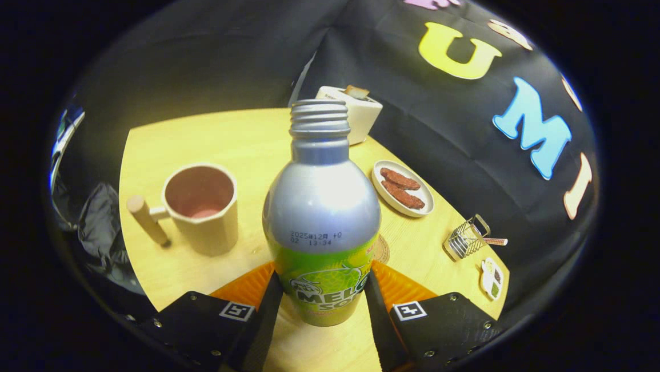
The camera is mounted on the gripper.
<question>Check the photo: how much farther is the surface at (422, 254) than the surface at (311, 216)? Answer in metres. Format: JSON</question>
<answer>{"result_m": 0.252}</answer>
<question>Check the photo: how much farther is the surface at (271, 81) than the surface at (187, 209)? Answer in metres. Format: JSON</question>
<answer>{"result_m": 0.594}</answer>
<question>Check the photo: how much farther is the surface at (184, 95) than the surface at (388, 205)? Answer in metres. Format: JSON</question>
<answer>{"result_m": 0.120}</answer>
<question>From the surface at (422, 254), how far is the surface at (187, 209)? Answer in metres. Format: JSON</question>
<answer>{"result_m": 0.429}</answer>
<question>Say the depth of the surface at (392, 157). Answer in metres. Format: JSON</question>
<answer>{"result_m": 0.624}</answer>
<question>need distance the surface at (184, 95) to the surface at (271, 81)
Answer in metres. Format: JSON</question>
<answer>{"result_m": 0.457}</answer>
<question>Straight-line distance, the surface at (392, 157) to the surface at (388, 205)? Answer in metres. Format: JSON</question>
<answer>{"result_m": 0.279}</answer>
